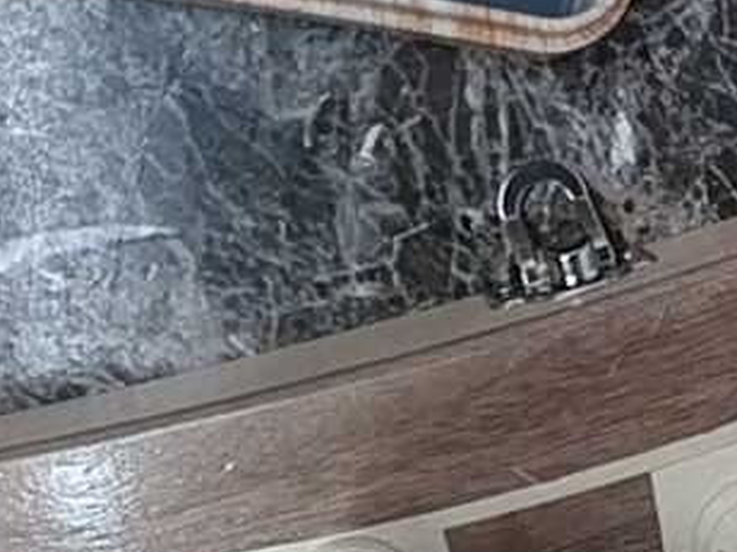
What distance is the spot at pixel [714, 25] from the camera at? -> 122 mm.
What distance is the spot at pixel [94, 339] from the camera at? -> 136 mm.
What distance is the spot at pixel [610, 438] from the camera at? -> 110 mm.
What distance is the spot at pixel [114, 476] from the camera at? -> 114 mm.
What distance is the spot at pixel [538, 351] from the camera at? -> 108 mm.
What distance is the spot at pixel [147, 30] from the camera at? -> 126 mm.
